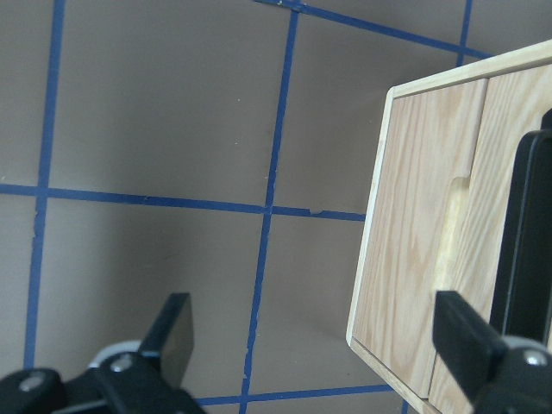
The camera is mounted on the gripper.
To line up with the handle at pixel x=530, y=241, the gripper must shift right.
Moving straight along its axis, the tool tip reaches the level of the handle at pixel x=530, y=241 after 11.5cm.
